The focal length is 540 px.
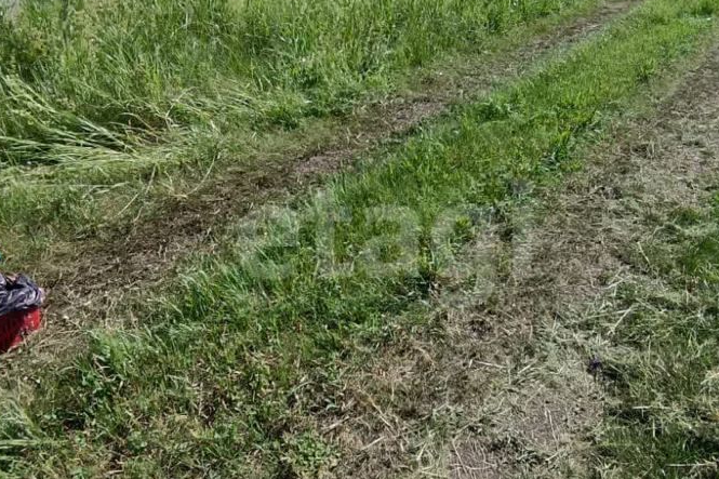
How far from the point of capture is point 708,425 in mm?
2026

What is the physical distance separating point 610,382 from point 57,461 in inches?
88.5

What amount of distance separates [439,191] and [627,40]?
13.8ft

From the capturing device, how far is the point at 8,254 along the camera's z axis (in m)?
3.27

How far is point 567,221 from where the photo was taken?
10.9ft

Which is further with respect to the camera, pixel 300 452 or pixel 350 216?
pixel 350 216

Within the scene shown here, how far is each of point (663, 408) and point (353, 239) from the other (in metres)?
1.76

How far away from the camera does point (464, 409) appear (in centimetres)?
225

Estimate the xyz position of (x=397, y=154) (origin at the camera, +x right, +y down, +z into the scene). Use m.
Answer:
(0.29, -0.64, 4.05)

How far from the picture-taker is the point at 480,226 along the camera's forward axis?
3298 millimetres

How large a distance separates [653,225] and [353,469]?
2.39 m

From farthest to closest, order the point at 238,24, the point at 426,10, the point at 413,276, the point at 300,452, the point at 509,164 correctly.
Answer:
the point at 426,10
the point at 238,24
the point at 509,164
the point at 413,276
the point at 300,452

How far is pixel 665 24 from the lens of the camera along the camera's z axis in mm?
6790

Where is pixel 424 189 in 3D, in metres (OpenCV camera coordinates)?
(0.43, -0.33, 3.55)

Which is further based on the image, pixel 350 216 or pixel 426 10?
pixel 426 10

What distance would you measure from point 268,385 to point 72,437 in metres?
0.77

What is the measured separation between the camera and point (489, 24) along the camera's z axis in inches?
273

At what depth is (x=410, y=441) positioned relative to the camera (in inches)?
84.9

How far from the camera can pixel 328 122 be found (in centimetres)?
480

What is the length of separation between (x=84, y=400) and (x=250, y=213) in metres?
1.59

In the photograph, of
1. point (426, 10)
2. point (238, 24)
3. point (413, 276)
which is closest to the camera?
point (413, 276)

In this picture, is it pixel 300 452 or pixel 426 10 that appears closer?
pixel 300 452

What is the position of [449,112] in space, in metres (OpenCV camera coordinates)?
(0.81, -1.13, 4.82)
